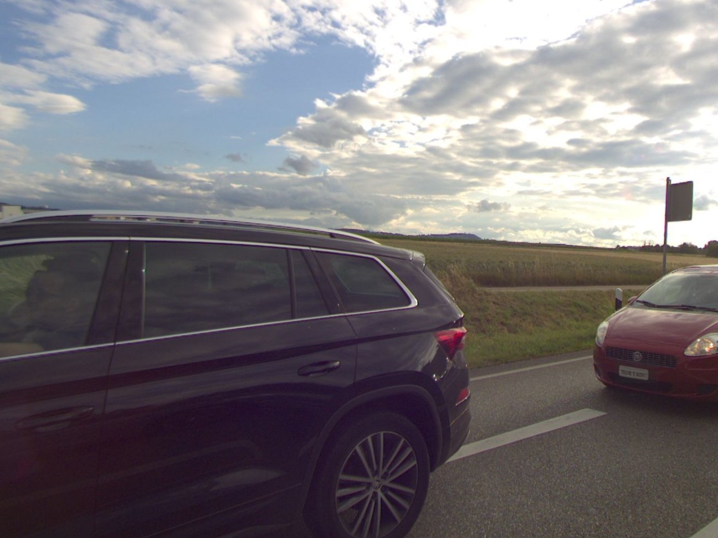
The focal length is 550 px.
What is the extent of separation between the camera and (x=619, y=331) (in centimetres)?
567

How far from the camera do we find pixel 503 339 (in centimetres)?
1018

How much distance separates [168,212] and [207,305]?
0.43m

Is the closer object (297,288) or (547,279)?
(297,288)

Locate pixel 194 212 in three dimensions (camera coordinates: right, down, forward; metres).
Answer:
(-0.76, -0.26, 2.67)

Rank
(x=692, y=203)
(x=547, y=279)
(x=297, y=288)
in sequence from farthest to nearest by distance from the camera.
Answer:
(x=547, y=279)
(x=692, y=203)
(x=297, y=288)

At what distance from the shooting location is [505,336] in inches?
413

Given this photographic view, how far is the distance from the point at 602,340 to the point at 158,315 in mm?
5167

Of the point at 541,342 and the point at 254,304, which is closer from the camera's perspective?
the point at 254,304

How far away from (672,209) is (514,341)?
772cm

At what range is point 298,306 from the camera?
271 cm

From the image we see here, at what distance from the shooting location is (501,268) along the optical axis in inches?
824

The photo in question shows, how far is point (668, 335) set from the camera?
5213 mm

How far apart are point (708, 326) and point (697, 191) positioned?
10.0 metres

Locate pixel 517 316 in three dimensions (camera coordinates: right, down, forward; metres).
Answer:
(3.98, 1.17, 13.54)

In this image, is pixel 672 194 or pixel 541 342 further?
pixel 672 194

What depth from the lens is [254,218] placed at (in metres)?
2.84

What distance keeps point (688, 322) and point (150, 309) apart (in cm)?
519

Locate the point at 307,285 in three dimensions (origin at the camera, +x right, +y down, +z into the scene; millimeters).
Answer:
(-256, 77, 2802)

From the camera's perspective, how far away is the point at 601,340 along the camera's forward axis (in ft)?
19.2

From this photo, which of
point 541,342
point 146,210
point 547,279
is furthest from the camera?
point 547,279

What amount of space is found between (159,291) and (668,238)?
585 inches

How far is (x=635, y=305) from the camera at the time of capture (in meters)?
6.12
